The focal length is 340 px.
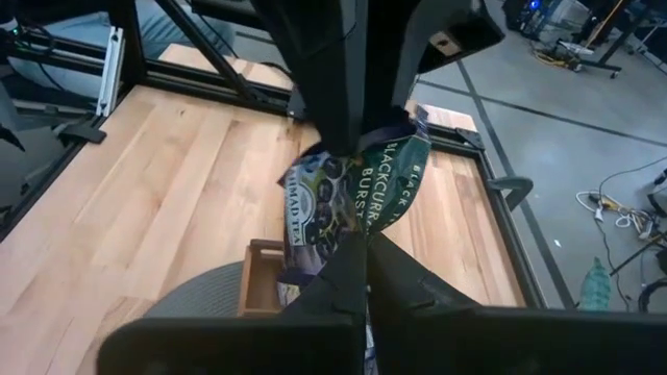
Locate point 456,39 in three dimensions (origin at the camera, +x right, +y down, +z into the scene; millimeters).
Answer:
(69, -82, 182)

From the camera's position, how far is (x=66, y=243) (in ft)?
1.372

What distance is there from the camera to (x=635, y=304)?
171.3cm

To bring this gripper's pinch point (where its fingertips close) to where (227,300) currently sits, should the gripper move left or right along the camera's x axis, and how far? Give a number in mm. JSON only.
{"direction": "left", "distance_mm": 138}

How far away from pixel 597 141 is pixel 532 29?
2.183m

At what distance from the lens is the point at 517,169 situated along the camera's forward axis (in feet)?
7.598

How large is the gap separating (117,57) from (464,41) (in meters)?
0.611

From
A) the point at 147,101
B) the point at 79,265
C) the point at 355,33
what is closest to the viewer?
the point at 355,33

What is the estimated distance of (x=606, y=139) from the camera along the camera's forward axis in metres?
2.937

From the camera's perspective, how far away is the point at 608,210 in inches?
87.62

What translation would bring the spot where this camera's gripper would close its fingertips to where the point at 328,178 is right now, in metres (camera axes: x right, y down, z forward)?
(-0.011, -0.023, 0.019)

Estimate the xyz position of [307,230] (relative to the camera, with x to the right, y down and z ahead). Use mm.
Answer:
(-9, 16, 131)

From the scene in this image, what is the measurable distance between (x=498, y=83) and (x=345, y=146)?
141.36 inches

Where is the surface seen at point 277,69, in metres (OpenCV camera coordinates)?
(-0.125, -0.285, 0.797)

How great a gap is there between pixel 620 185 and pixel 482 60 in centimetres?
176.1

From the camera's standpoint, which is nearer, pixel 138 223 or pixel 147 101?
pixel 138 223

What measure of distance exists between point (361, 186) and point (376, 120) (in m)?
0.026

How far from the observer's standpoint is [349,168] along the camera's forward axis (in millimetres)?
123

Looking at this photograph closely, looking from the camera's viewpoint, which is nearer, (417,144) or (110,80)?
(417,144)

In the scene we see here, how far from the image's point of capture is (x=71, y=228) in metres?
0.433

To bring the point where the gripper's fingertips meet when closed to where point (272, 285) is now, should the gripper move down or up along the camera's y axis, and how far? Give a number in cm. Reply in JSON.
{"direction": "down", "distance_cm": 10.5}

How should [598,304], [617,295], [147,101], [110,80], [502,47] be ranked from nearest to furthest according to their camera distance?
[598,304]
[110,80]
[147,101]
[617,295]
[502,47]

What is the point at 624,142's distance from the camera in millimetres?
2987

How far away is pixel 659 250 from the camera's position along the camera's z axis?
6.678ft

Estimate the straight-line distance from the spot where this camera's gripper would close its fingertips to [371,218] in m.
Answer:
0.012

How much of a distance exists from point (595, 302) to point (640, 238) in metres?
2.466

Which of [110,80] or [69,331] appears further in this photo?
[110,80]
